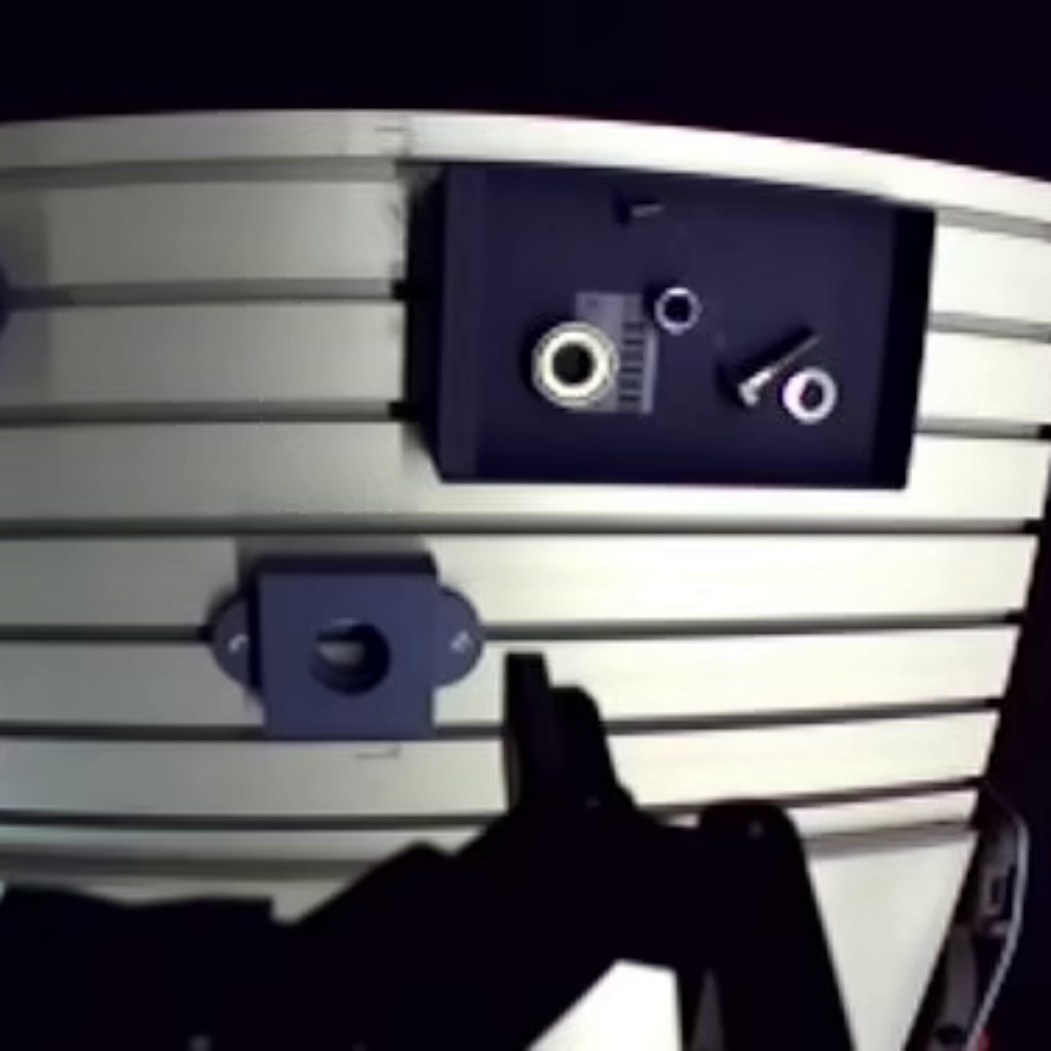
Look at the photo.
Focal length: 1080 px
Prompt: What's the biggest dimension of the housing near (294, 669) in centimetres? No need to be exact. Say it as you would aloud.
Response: twelve centimetres

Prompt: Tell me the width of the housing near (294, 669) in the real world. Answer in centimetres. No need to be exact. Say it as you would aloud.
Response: eight centimetres

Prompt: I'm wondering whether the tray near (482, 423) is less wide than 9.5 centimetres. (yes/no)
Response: no

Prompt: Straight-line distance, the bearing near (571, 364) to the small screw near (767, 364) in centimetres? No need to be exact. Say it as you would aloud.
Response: nine centimetres

